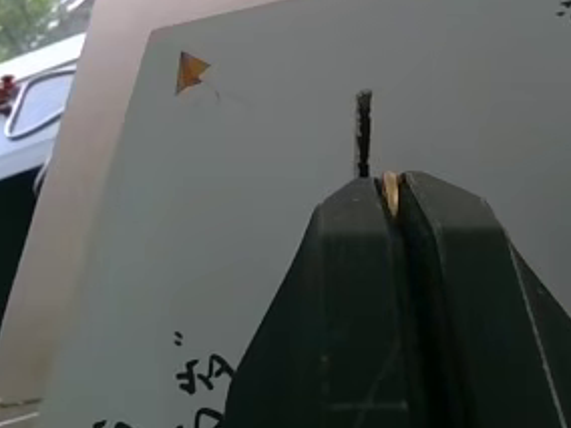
The distance between the lens and the gold coin near (389, 195) is 9.2 centimeters.
Between the surface at (137, 270) and the surface at (531, 382), the one lying at greater depth is the surface at (137, 270).
The distance of the gold coin near (389, 195) from the surface at (467, 43) is about 6.8 centimeters.
